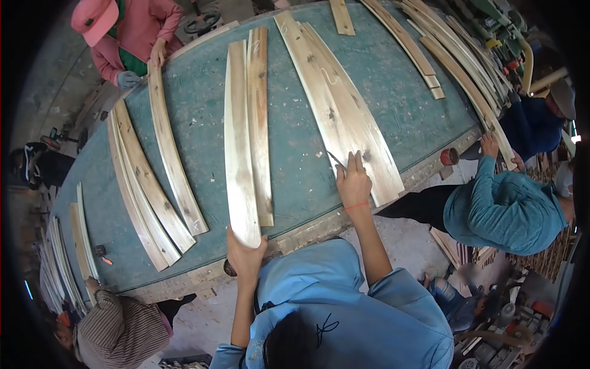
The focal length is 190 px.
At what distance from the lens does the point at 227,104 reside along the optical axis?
496 millimetres

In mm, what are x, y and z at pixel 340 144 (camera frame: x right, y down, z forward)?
(111, -111, 504)

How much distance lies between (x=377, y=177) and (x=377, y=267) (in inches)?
9.34

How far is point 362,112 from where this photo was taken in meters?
0.52

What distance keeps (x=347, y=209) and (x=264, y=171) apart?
24.1cm

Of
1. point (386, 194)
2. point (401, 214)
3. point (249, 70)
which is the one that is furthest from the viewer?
point (401, 214)

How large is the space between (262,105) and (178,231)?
1.557 feet

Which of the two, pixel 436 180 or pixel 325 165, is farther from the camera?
pixel 436 180

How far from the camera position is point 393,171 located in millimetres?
497

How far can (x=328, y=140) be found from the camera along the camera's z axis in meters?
0.52

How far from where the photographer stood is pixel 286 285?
382mm

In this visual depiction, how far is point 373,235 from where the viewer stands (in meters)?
0.39

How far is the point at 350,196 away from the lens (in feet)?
1.33

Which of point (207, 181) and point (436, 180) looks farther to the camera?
point (436, 180)

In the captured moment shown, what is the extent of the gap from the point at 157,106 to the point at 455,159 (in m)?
1.09

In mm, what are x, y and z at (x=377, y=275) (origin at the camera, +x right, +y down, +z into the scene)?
(179, 208, 376)

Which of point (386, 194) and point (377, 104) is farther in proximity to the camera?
point (377, 104)

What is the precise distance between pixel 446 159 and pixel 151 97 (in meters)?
1.10

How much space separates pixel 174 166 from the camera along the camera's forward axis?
1.622ft

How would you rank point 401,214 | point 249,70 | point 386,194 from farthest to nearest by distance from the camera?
point 401,214, point 249,70, point 386,194

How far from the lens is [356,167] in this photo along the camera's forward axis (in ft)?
1.36

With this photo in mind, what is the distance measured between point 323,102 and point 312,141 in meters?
0.12

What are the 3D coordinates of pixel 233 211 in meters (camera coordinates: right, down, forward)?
(-0.161, 0.064, 0.443)
